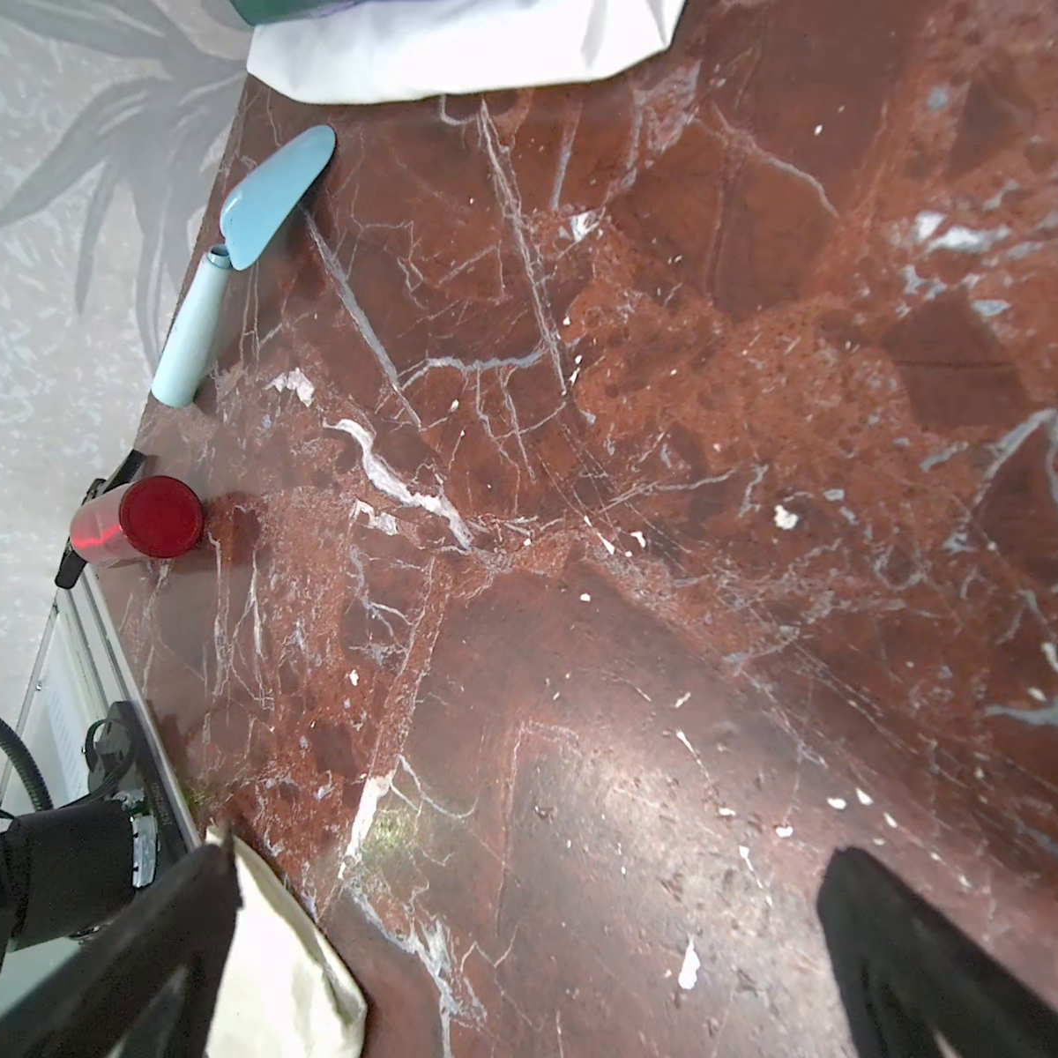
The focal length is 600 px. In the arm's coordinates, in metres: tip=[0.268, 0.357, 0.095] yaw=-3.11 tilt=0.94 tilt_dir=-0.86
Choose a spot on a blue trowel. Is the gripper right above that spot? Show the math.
Blue trowel: pixel (246, 257)
Where the gripper would land: (721, 788)
Offset right in the image ≈ -0.244 m
Offset up in the image ≈ 0.244 m
Image right, in the arm's axes = (cos(yaw), sin(yaw)) = (cos(-3.11), sin(-3.11)) = (-1.000, -0.032)
Image up, in the arm's axes = (-sin(yaw), cos(yaw)) = (0.032, -1.000)
Move = offset right × image right + offset up × image up = -0.244 × (-1.000, -0.032) + 0.244 × (0.032, -1.000) = (0.252, -0.236) m
Goal = tip + move = (0.268, 0.357) + (0.252, -0.236) = (0.520, 0.121) m
Distance to move = √(0.252² + (-0.236)²) = 0.345 m
Lined up (within 0.02 m)? 0.345 ≥ 0.02, so no
